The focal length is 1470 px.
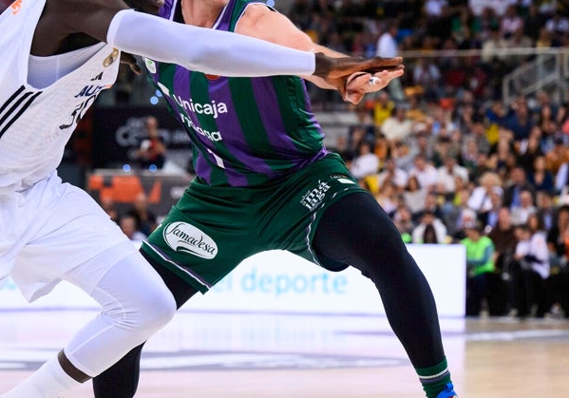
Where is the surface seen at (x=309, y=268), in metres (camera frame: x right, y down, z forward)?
(0.32, 0.91, 19.39)

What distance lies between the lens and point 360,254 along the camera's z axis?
517cm

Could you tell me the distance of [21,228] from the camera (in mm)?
4685

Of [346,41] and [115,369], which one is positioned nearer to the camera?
[115,369]

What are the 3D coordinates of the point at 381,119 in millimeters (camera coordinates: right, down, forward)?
(1541, -1273, 23623)

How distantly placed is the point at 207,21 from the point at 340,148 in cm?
1799

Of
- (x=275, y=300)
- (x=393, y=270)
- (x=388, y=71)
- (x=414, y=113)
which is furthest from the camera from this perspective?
(x=414, y=113)

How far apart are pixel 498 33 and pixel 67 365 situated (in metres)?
22.2

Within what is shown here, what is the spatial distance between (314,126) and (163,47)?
1553mm

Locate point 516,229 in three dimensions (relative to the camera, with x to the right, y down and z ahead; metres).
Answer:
(3.12, 0.41, 20.13)

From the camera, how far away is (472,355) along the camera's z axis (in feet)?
40.3

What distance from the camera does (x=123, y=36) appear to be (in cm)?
414

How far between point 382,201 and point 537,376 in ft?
35.8

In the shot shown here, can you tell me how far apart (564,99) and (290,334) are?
30.2 ft

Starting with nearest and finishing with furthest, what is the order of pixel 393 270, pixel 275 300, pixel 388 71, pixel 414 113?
pixel 388 71
pixel 393 270
pixel 275 300
pixel 414 113

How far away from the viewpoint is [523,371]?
10648mm

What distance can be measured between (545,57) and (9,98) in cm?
1872

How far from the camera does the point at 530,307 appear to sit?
65.7 ft

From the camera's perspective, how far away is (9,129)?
461cm

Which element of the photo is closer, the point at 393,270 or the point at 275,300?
the point at 393,270

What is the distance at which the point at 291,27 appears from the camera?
517cm

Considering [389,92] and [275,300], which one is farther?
[389,92]

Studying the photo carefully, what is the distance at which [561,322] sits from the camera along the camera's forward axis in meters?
18.9
